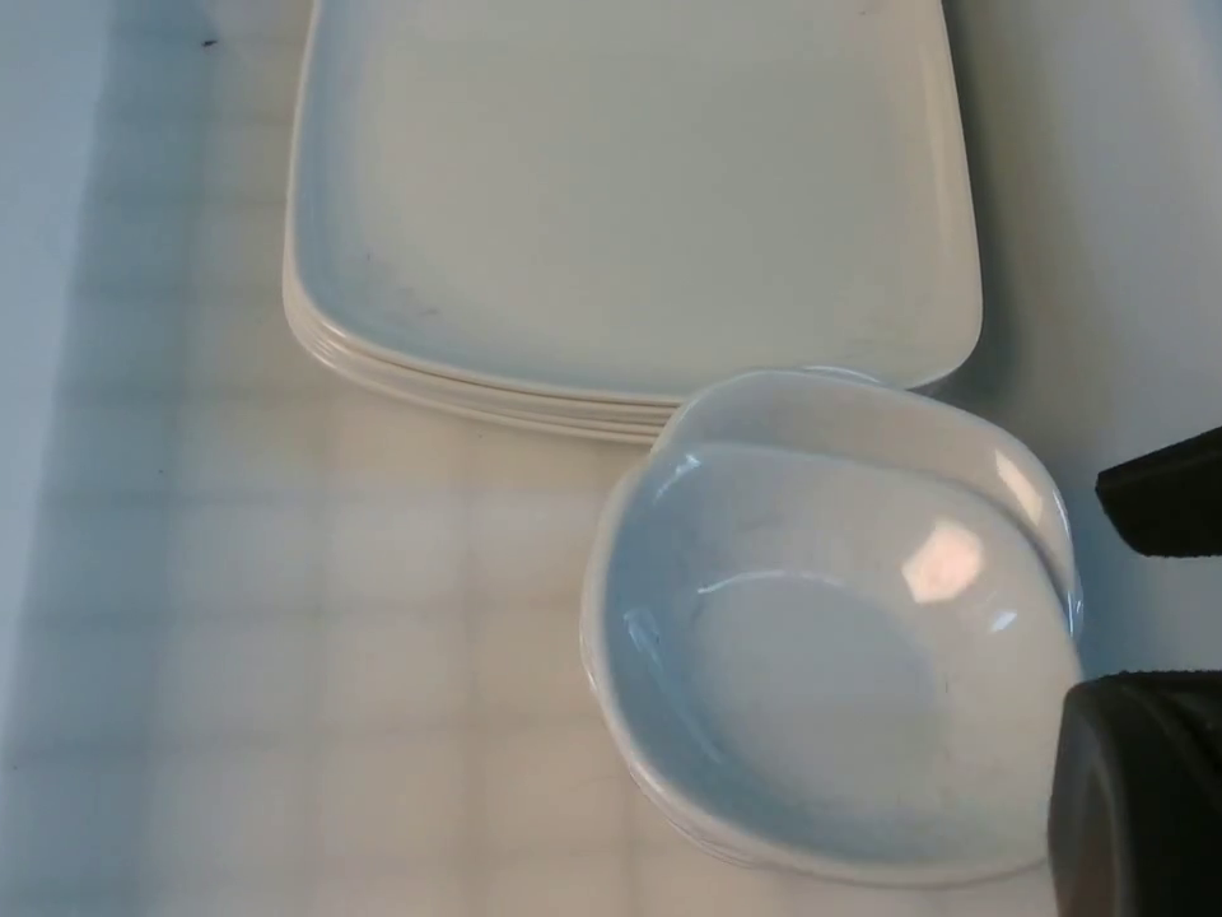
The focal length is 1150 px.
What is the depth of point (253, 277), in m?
0.414
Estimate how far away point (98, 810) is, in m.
0.331
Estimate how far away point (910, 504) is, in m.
0.334
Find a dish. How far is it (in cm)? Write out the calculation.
Position in the image: (828, 647)
Edges: (789, 869), (861, 464)
Apparent size = √((861 − 789)² + (869 − 464)²) = 411 px
Physical size ≈ 11.6 cm
Depth = focal length × physical size / apparent size = 1150 × 11.6 / 411 = 32.5 cm
